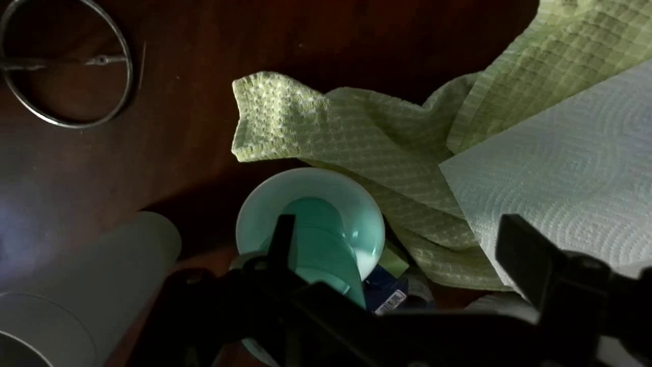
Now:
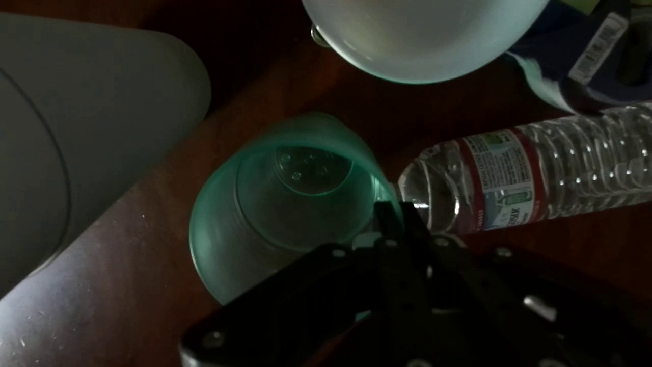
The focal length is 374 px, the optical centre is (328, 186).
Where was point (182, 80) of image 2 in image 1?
[164, 259]
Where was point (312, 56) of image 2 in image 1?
hidden
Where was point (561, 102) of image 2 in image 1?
hidden
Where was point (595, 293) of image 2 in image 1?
on the gripper
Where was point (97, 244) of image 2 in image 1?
hidden
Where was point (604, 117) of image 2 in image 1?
hidden
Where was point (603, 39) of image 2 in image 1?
[393, 300]
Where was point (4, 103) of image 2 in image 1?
[87, 344]
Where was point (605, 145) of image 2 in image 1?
hidden
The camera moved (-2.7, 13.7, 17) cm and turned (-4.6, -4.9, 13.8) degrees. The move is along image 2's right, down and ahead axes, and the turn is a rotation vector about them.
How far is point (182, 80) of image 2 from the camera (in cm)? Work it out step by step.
Same point in image 1: (164, 259)
Lens distortion: small
Corrected for the turn = (164, 259) rotated by (4.6, 4.9, -13.8) degrees = (220, 258)
Disparity in y = 258 - 80 = 178 px
Pixels from centre = 258 - 186 = 72 px
Depth = (focal length * move down - pixels from centre * move ahead) / disparity = (374 * 13.7 - 72 * 17) / 178 = (5123.8 - 1224) / 178 = 3899.8 / 178 = 21.9 cm
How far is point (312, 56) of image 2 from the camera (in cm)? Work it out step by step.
Same point in image 1: hidden, so can't triangulate
Depth ≈ 25.6 cm
